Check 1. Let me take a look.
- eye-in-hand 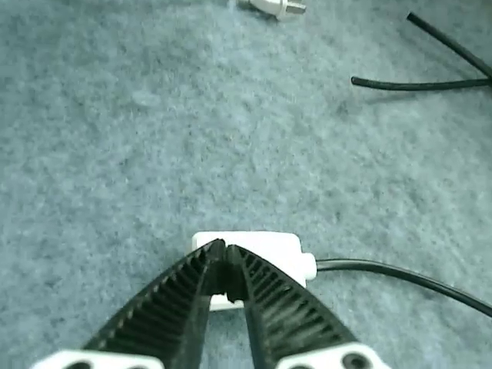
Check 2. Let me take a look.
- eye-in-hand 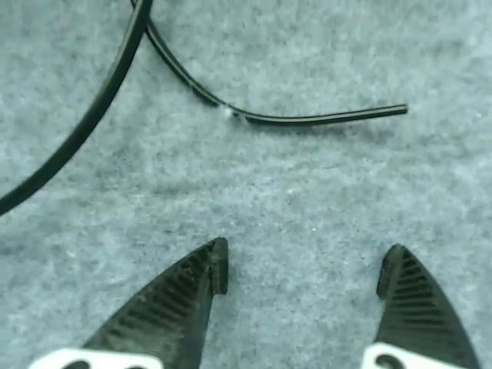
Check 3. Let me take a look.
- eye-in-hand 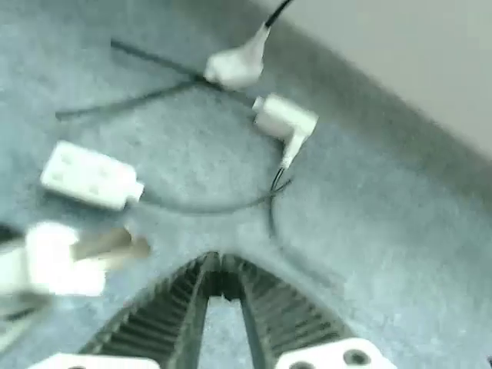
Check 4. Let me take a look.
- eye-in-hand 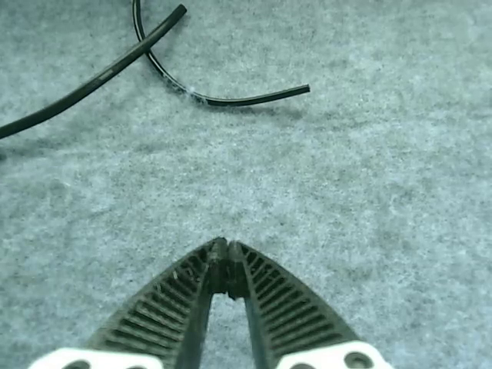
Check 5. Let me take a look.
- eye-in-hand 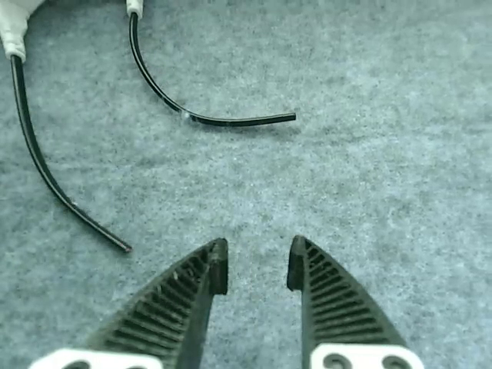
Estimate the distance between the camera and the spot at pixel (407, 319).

Roughly 14.1 centimetres.

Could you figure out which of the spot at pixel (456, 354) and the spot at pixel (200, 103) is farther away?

The spot at pixel (200, 103) is deeper.

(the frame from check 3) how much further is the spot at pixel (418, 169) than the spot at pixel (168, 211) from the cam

The gap is 10.9 centimetres.

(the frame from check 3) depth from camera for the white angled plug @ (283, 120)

Looks like 29.1 centimetres.

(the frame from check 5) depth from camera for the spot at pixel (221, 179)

16.8 centimetres, roughly.

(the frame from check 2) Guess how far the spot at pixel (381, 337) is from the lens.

It's about 8.2 centimetres away.

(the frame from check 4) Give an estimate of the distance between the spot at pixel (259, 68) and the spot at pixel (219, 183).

Best guess: 6.9 centimetres.

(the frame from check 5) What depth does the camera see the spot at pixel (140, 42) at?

Maybe 20.5 centimetres.

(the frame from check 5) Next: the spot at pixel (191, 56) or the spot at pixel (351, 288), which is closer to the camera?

The spot at pixel (351, 288) is the nearer one.

